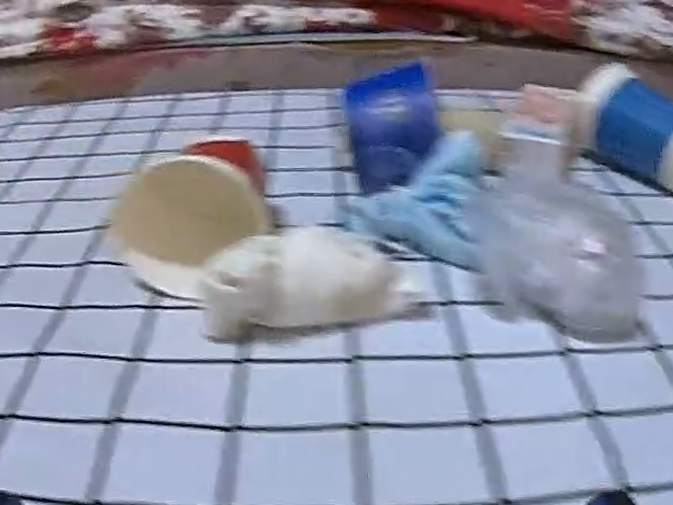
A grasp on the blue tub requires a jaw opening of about 1.9 inches.
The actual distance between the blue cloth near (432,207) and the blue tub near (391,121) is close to 2.0 inches.
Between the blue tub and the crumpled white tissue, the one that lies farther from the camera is the blue tub.
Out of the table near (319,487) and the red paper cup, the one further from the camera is the red paper cup.
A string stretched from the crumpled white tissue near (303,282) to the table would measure 3.4 inches.
